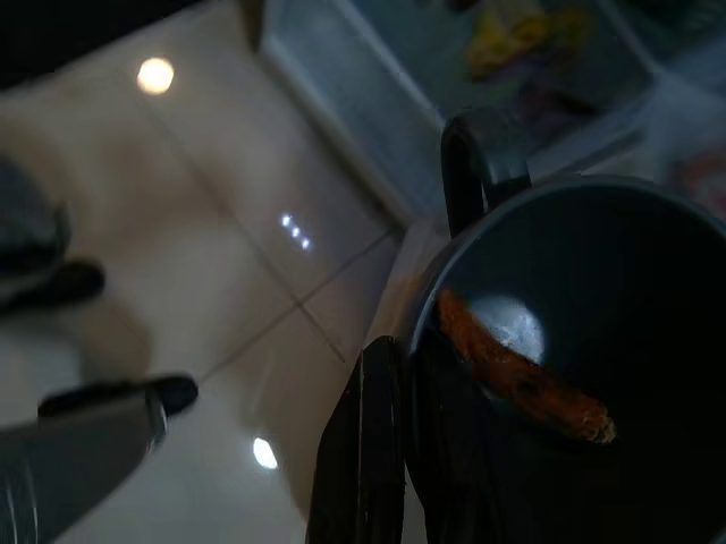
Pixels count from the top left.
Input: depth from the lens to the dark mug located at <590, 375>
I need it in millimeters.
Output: 151
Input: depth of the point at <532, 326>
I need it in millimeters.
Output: 151
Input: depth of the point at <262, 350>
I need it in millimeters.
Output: 796
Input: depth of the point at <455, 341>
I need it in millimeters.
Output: 115
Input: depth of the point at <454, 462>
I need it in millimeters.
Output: 69
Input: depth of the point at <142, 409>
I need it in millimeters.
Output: 421
